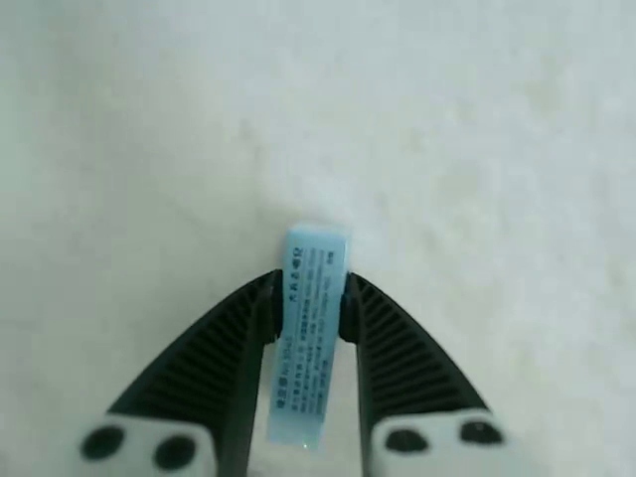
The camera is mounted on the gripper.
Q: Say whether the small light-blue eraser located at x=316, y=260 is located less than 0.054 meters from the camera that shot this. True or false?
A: False
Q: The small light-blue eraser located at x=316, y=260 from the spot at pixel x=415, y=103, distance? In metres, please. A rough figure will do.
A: About 0.06 meters
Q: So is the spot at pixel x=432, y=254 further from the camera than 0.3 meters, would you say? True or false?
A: False
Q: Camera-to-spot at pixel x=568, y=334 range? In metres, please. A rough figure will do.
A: About 0.15 meters
